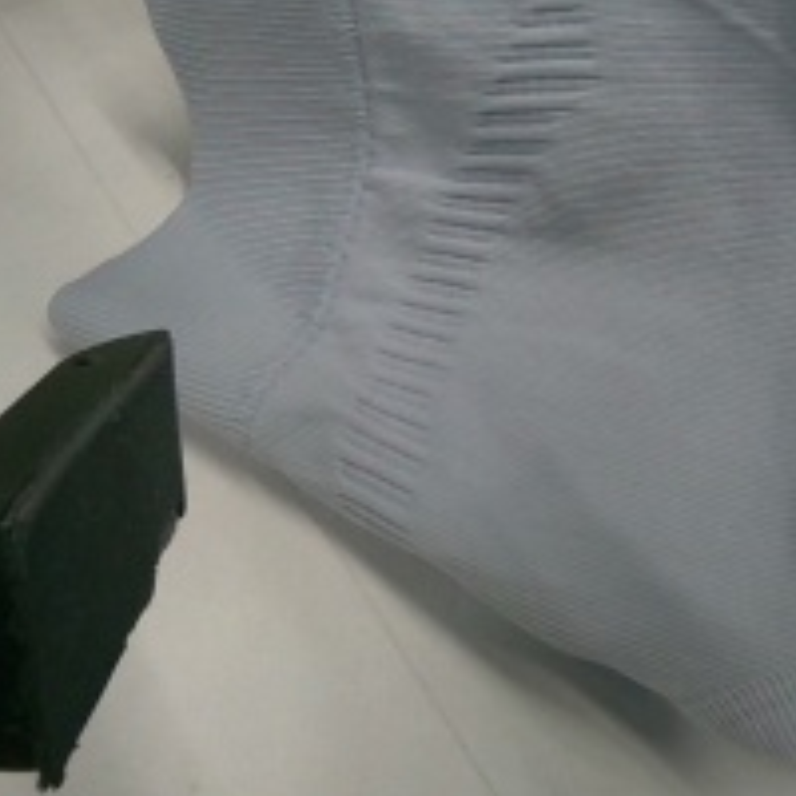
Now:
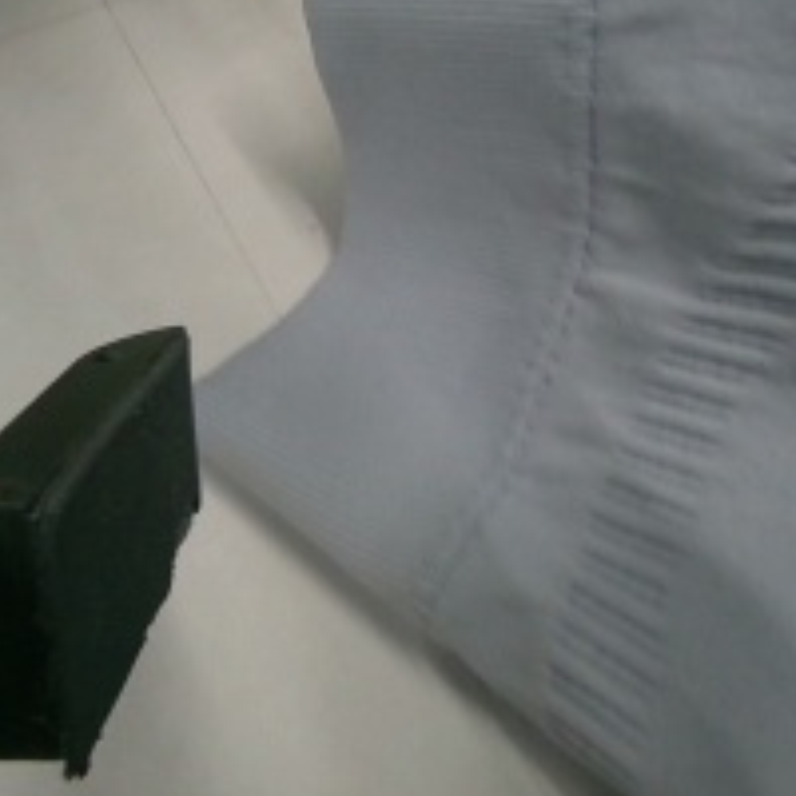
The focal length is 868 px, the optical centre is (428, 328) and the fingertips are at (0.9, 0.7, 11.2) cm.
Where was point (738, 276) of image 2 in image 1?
[477, 157]
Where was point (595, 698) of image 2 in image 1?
[374, 476]
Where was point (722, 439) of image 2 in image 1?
[475, 285]
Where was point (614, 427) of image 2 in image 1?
[395, 286]
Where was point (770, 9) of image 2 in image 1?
out of view
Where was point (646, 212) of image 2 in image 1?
[408, 116]
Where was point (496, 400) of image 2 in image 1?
[306, 277]
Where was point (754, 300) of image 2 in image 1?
[491, 174]
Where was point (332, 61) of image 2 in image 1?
[165, 25]
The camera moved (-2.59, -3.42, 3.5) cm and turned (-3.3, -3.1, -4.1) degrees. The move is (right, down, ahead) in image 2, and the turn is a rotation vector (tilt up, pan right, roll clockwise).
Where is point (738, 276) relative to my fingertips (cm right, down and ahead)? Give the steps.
Match in image 1: (477, 157)
Lens distortion: small
With the camera's turn undone = (477, 157) rotated by (3.3, 3.1, 4.1) degrees = (539, 109)
Parallax in x = 539 - 738 = -199 px
Pixels from centre = 539 - 428 = 111 px
Depth = (focal length · move right - pixels from centre · move ahead) / parallax = (868 · (-2.59) - 111 · 3.5) / (-199) = (-2248.12 - 388.5) / (-199) = -2636.62 / (-199) = 13.2 cm
Right of the camera = (x - centre x) · depth / focal length = (738 - 428) · 13.2 / 868 = 4.7 cm
Down from the camera = (y - centre y) · depth / focal length = (276 - 328) · 13.2 / 868 = -0.8 cm
From the fingertips = (right, down, depth) - fingertips = (4.7, -0.8, 13.2) - (0.9, 0.7, 11.2) = (3.8, -1.5, 2.0) cm
Between the fingers? no
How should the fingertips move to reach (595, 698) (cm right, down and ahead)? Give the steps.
Match in image 1: (374, 476)
Lens distortion: small
With the camera's turn undone = (374, 476) rotated by (3.3, 3.1, 4.1) degrees = (413, 422)
Parallax in y = 422 - 698 = -276 px
Pixels from centre = 422 - 328 = 94 px
Depth = (focal length · move down - pixels from centre · move ahead) / parallax = (868 · (-3.42) - 94 · 3.5) / (-276) = (-2968.56 - 329) / (-276) = -3297.56 / (-276) = 11.9 cm
Right of the camera = (x - centre x) · depth / focal length = (595 - 428) · 11.9 / 868 = 2.3 cm
Down from the camera = (y - centre y) · depth / focal length = (698 - 328) · 11.9 / 868 = 5.1 cm
From the fingertips = (right, down, depth) - fingertips = (2.3, 5.1, 11.9) - (0.9, 0.7, 11.2) = (1.4, 4.4, 0.7) cm
Between the fingers? no
